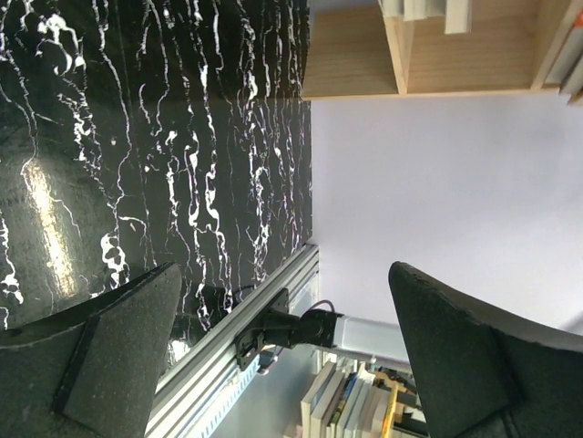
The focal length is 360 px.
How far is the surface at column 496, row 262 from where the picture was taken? Maybe 30.9 inches.
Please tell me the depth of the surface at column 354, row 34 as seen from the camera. Maybe 28.4 inches.
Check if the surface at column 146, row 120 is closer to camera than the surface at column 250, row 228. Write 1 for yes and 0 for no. 1
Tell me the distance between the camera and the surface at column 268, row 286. Approximately 27.4 inches.
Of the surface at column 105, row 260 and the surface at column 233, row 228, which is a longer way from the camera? The surface at column 233, row 228 is farther.
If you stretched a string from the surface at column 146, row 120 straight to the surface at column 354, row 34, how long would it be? Roughly 20.6 inches in a straight line.
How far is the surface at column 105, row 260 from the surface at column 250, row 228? approx 11.3 inches
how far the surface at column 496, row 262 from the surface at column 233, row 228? The distance is about 23.5 inches.
